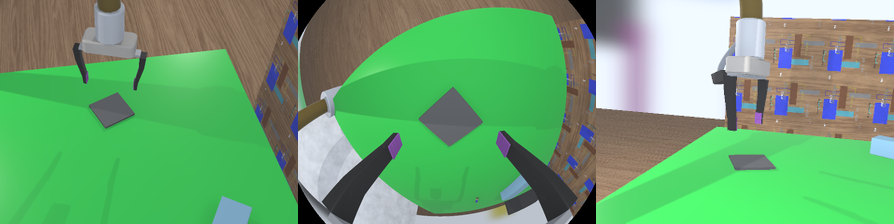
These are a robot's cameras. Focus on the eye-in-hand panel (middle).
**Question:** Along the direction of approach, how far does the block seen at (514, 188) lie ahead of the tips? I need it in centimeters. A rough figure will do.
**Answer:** It's 5 cm.

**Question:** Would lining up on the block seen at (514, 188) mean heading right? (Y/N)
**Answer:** Y.

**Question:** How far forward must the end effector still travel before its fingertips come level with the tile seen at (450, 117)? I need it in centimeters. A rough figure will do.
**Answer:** 7 cm more.

